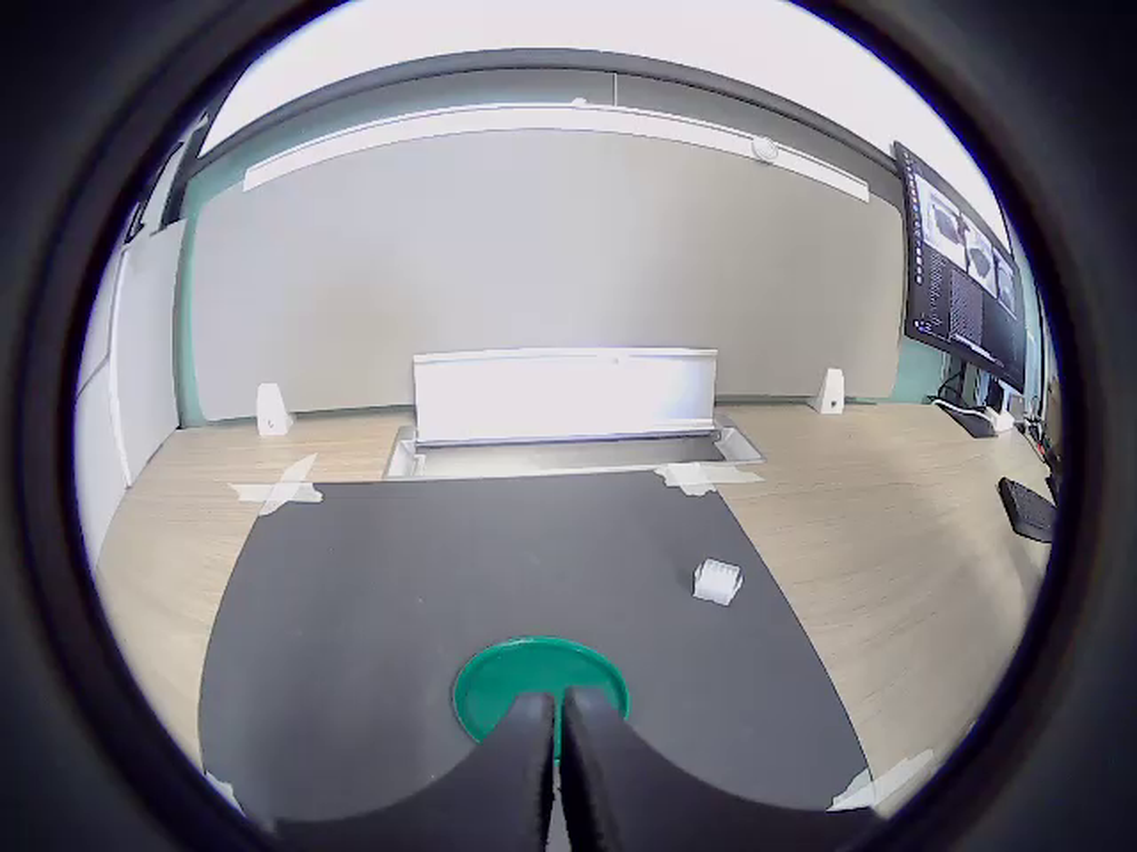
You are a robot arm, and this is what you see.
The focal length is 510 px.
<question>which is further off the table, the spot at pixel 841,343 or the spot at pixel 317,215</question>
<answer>The spot at pixel 317,215.</answer>
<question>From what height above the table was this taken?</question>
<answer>Approx. 22 cm.</answer>
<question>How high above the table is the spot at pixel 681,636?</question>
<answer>Approx. 0 cm.</answer>
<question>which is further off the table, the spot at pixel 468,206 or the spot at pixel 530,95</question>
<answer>The spot at pixel 530,95.</answer>
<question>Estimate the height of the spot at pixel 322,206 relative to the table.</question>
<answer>Approx. 26 cm.</answer>
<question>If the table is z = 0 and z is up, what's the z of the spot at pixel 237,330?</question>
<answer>Approx. 13 cm.</answer>
